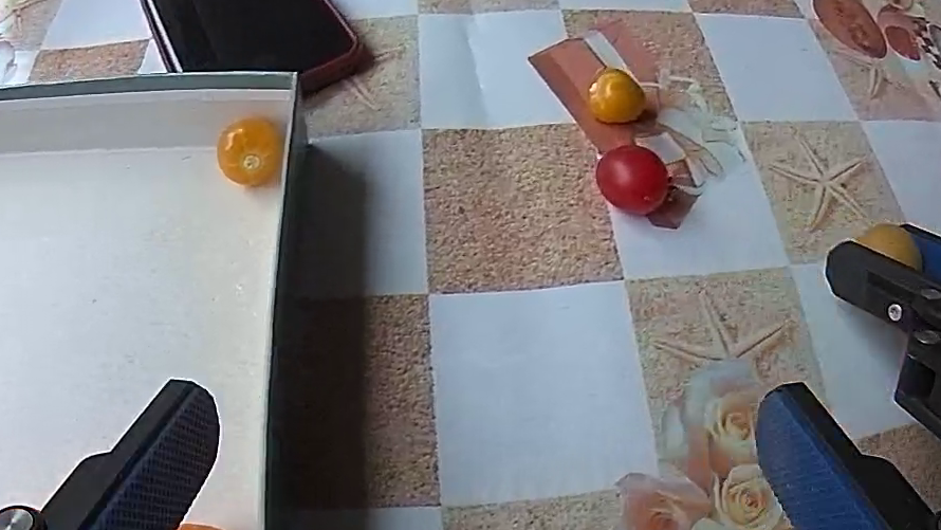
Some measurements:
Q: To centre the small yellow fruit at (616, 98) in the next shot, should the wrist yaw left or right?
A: Right.
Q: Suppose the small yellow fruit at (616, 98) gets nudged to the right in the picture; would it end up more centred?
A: No.
